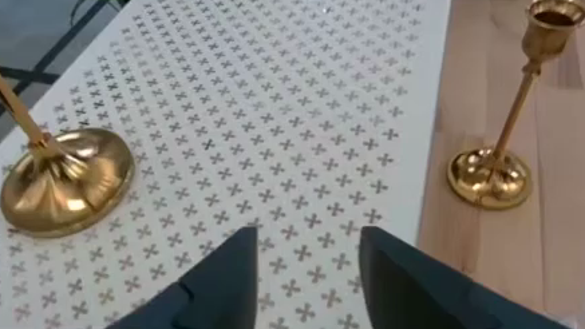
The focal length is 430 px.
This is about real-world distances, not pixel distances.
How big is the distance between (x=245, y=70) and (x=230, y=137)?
0.06 metres

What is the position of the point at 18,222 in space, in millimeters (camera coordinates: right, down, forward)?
(-133, 28, 202)

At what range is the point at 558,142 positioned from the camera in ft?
1.34

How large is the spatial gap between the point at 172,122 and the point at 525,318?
21.2 centimetres

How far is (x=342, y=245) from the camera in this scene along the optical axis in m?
0.18

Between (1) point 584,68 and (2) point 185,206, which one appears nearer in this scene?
(2) point 185,206

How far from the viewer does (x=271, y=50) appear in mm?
276

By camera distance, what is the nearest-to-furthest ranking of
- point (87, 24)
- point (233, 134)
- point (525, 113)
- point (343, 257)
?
point (343, 257) < point (233, 134) < point (525, 113) < point (87, 24)

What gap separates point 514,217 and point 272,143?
243 millimetres

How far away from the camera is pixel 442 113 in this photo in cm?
44.9

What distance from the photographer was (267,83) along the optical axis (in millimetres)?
256

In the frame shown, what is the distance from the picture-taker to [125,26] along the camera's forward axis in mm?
312

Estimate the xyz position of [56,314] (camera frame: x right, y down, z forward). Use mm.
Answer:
(-99, 63, 174)

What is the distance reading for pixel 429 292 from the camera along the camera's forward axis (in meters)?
0.07

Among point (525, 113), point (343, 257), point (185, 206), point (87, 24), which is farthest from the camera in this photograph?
point (87, 24)

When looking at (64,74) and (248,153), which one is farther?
(64,74)

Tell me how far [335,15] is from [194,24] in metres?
0.10

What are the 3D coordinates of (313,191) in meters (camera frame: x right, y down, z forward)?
(0.010, 0.013, 0.202)

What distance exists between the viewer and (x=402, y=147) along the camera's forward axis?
0.21m

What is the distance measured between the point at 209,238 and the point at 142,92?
4.64 inches

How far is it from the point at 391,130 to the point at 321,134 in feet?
0.12

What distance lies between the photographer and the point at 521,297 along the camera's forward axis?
319mm

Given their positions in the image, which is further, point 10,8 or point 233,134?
point 10,8
